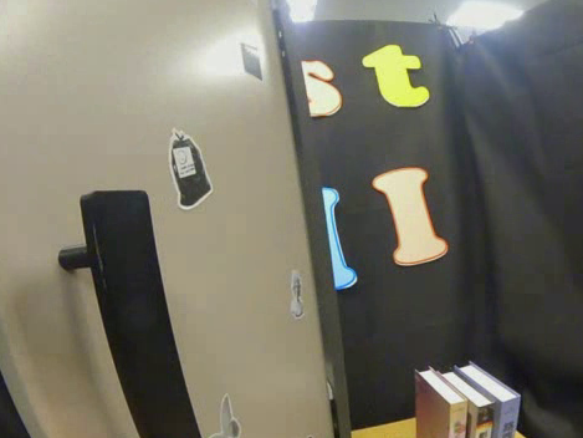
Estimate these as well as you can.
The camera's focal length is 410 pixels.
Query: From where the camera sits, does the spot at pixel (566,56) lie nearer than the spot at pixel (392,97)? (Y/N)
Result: Y
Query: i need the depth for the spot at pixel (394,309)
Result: 115.0 cm
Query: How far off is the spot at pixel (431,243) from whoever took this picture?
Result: 119.2 cm
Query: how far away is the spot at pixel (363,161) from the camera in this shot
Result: 121.3 cm
